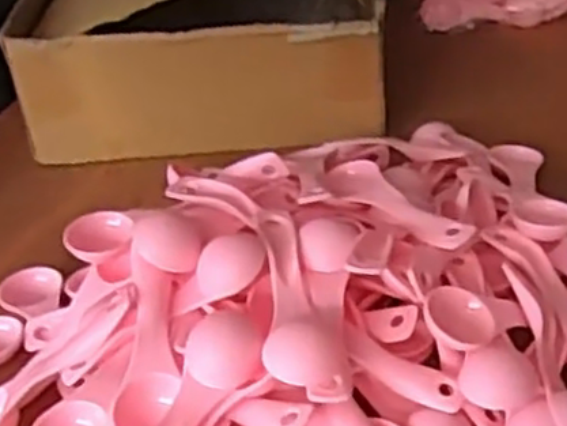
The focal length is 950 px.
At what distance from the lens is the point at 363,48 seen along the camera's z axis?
673mm

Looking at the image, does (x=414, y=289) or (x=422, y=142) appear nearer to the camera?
(x=414, y=289)

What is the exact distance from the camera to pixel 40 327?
0.55m

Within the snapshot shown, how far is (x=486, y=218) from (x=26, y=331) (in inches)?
10.73

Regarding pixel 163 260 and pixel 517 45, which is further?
pixel 517 45

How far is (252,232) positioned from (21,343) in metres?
0.15

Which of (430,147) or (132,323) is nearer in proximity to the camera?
(132,323)

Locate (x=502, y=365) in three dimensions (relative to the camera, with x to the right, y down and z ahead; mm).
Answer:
(108, 75, 458)

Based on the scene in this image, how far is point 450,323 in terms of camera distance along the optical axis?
0.46 m

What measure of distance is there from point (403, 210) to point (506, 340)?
10.3 cm

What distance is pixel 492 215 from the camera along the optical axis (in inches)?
21.89

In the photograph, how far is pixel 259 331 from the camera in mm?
446

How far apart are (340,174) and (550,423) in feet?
0.68

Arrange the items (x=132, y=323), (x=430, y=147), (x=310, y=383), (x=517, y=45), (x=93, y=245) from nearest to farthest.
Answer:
(x=310, y=383)
(x=132, y=323)
(x=93, y=245)
(x=430, y=147)
(x=517, y=45)

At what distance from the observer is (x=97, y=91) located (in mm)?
696

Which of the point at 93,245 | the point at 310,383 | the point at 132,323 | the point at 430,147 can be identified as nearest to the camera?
the point at 310,383

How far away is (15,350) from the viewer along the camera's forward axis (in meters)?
0.54

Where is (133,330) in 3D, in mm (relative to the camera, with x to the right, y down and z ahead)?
(-72, 57, 465)

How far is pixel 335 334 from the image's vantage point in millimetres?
458

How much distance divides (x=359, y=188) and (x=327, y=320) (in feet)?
0.38

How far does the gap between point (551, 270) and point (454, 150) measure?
0.539 ft

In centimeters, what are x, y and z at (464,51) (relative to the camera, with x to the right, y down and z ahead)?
(16.7, -14.9, 86.4)

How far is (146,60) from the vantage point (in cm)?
68.1
